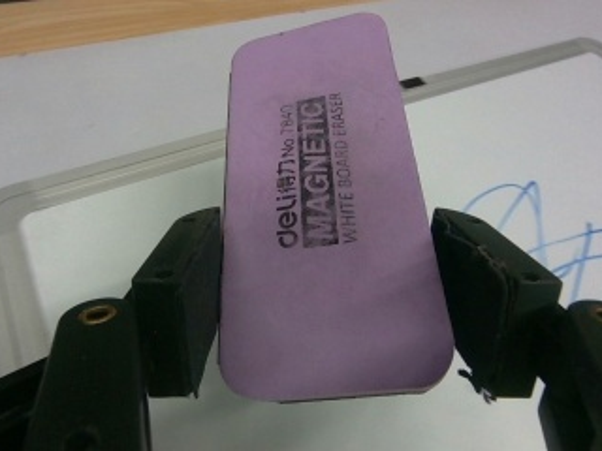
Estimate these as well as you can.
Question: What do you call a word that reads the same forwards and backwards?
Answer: A palindrome

Question: The scribble at (567, 241) is how far from the purple magnetic whiteboard eraser at (332, 217)? Use a full sentence.
Answer: A straight line from the purple magnetic whiteboard eraser at (332, 217) to the scribble at (567, 241) would be 7.1 inches long.

Question: From where this photo was taken, how far away is the surface at (384, 220)? Use a full sentence.
Answer: The camera sees the surface at (384, 220) at a depth of 3.8 inches.

Question: How far is the purple magnetic whiteboard eraser at (332, 217) from me, looking through this camera? Use a full sentence.
Answer: The depth at the purple magnetic whiteboard eraser at (332, 217) is 3.9 inches.

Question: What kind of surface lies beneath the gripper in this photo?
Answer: A whiteboard with a pale frame lies beneath the gripper.

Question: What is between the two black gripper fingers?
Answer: A purple magnetic whiteboard eraser is between the two black fingers.

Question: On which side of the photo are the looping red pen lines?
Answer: The looping pen lines are on the right side, but they are blue, not red.

